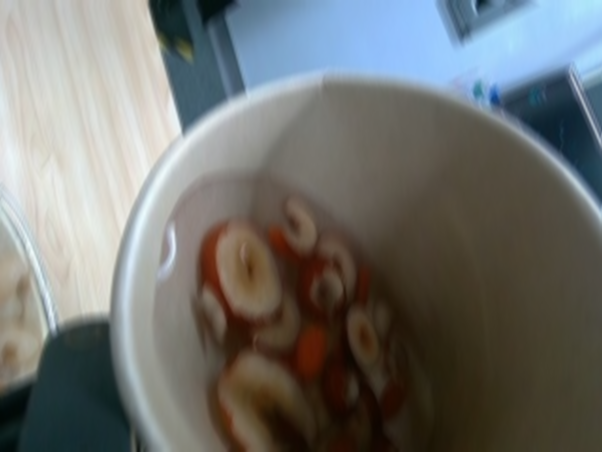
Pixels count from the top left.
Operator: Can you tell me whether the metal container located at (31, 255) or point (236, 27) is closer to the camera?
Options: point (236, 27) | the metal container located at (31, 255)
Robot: the metal container located at (31, 255)
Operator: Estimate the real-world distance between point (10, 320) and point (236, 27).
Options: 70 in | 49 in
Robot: 70 in
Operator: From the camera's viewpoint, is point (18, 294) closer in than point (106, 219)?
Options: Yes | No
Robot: Yes
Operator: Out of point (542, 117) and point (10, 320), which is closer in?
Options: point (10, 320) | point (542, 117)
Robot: point (10, 320)
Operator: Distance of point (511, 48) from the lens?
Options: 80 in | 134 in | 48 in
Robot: 48 in
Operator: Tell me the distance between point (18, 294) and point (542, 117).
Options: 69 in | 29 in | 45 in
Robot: 69 in
